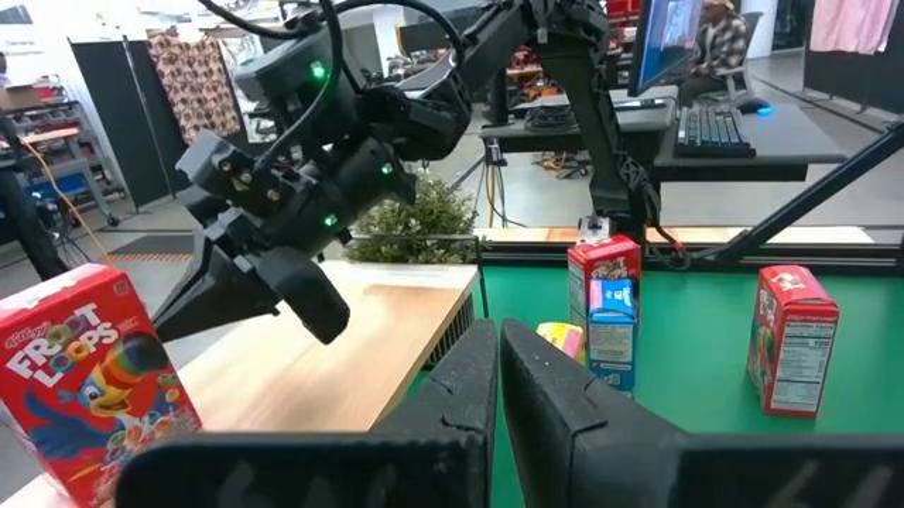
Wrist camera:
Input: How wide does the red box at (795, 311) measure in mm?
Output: roughly 69mm
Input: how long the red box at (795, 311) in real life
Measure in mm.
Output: roughly 138mm
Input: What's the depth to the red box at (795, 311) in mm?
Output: roughly 382mm
